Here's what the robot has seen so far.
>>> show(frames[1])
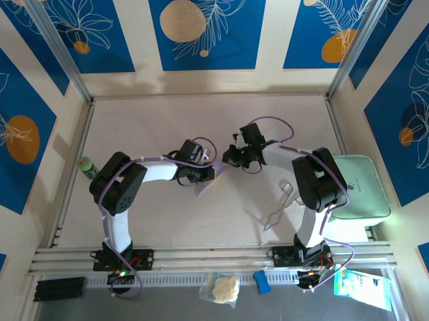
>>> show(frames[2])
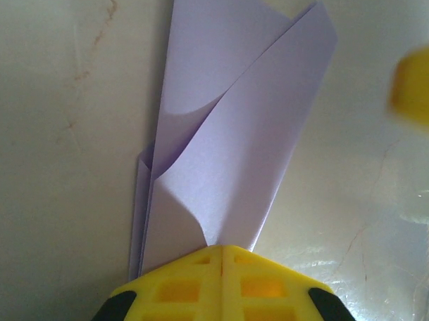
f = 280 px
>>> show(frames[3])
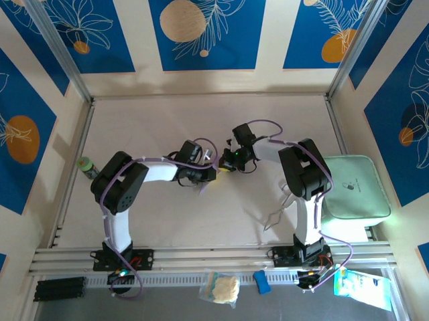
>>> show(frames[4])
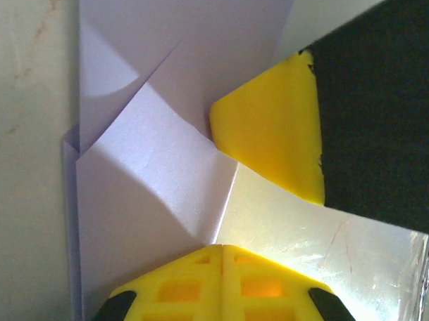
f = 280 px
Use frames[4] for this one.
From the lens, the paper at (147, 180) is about 7.8 centimeters away.
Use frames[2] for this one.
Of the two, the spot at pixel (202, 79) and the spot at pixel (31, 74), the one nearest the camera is the spot at pixel (31, 74).
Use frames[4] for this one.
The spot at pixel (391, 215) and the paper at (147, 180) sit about 5.9 centimeters from each other.
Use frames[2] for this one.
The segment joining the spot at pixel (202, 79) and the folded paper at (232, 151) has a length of 2.6 centimeters.
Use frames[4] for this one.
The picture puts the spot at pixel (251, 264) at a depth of 7.6 centimeters.
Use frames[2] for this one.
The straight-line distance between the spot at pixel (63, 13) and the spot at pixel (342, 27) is 11.6 centimeters.
